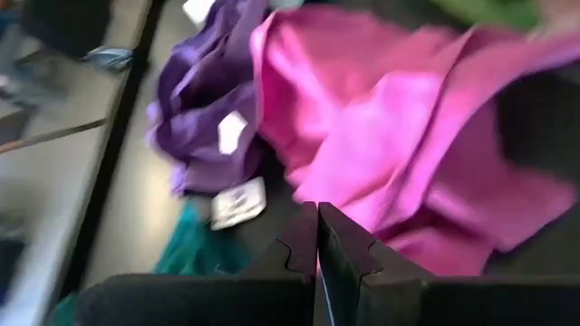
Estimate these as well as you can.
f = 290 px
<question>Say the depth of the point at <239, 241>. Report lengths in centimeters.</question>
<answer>25.7 centimeters</answer>
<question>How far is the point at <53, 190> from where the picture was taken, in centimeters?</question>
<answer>228.7 centimeters</answer>
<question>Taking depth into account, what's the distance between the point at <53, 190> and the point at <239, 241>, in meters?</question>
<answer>2.737 meters</answer>
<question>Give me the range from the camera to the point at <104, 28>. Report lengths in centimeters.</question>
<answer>287.7 centimeters</answer>
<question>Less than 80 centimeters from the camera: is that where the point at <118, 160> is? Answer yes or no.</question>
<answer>yes</answer>
